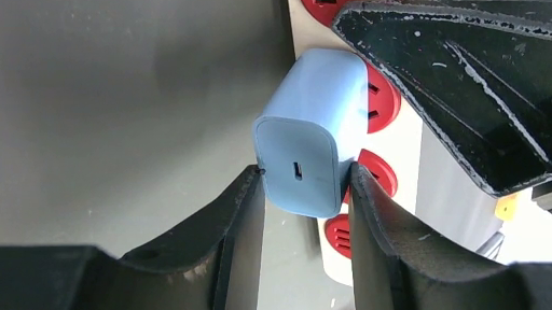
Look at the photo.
What size is the light blue plug located at (311, 129) along its longest edge?
[A] 1 inch
[B] 2 inches
[C] 4 inches
B
